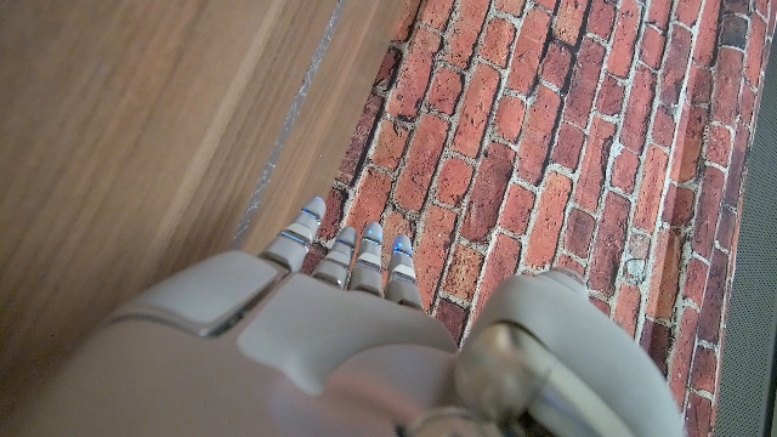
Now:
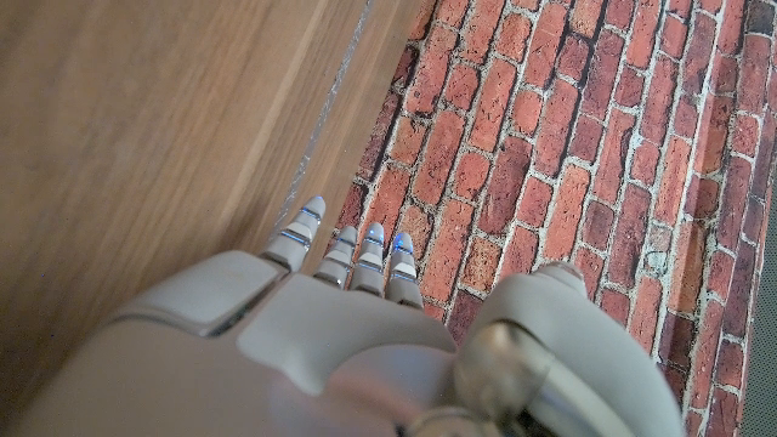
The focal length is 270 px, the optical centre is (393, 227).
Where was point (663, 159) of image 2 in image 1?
[642, 168]
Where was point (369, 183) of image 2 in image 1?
[350, 188]
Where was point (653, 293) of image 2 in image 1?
[632, 300]
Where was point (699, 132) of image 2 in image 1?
[676, 142]
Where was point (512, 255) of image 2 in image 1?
[495, 263]
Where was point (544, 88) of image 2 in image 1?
[527, 94]
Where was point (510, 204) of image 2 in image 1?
[493, 211]
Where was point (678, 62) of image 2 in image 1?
[656, 72]
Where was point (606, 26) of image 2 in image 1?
[588, 34]
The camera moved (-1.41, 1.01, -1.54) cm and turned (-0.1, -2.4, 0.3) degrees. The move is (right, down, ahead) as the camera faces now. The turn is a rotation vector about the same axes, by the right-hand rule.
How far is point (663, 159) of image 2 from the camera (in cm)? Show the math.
Same point in image 1: (642, 168)
Lens distortion: small
With the camera's turn undone = (642, 168) rotated by (0.1, 2.4, -0.3) degrees = (664, 164)
Parallax in y = 164 - 159 = 5 px, too small to triangulate
Depth by eye: about 55.9 cm
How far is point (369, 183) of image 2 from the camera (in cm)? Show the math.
Same point in image 1: (350, 188)
Lens distortion: small
With the camera's turn undone = (350, 188) rotated by (0.1, 2.4, -0.3) degrees = (361, 188)
Parallax in x = 361 - 369 = -8 px, too small to triangulate
Depth by eye: about 51.6 cm
